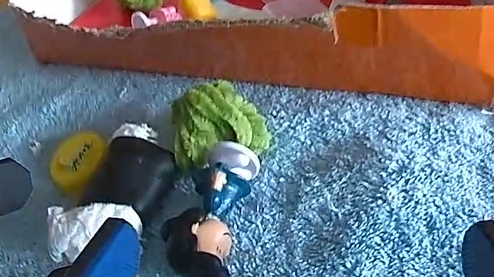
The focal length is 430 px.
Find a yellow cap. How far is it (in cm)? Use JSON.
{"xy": [82, 153], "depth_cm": 16.9}
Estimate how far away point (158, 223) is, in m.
0.15
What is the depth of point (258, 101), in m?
0.20
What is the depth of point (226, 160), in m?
0.15
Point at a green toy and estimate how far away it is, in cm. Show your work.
Position in the image: (209, 115)
Edge pixels: (174, 130), (258, 112)
Size in the image = √((258 - 174)² + (130 - 112)²) = 86 px
True size ≈ 3.4 cm
Distance from the camera = focal length × true size / size in the image = 430 × 3.4 / 86 = 17.0 cm
